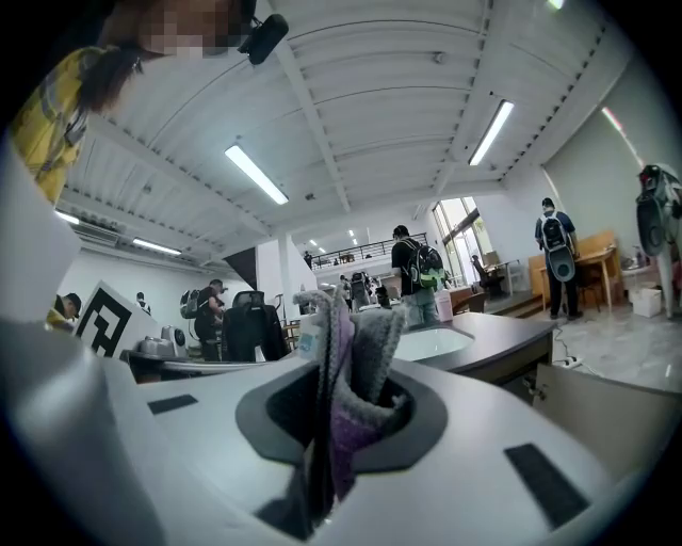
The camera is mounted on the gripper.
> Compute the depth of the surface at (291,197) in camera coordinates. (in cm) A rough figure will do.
The depth is 275 cm.
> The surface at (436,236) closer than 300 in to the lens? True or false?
True.
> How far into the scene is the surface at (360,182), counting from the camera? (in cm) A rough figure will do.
Maybe 270 cm.
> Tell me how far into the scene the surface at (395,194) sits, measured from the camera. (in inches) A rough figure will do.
122 in or so.
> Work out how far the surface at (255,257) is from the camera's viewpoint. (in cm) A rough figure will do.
Its depth is about 406 cm.
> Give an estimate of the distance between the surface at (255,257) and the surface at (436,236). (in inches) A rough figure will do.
235 in
